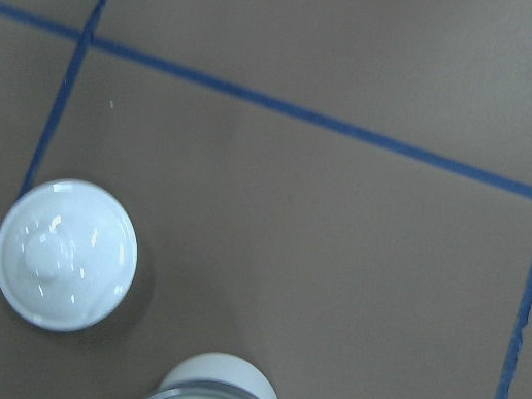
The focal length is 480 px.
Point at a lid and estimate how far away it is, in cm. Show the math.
Pixel: (65, 254)
Edge pixels: (65, 180), (65, 330)
Size in pixels = 330 - 180 = 150 px
Actual size ≈ 11.1 cm
Depth = focal length × actual size / size in pixels = 480 × 11.1 / 150 = 35.5 cm
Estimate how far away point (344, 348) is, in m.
0.363
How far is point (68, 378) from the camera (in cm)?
36.3
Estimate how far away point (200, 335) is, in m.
0.366
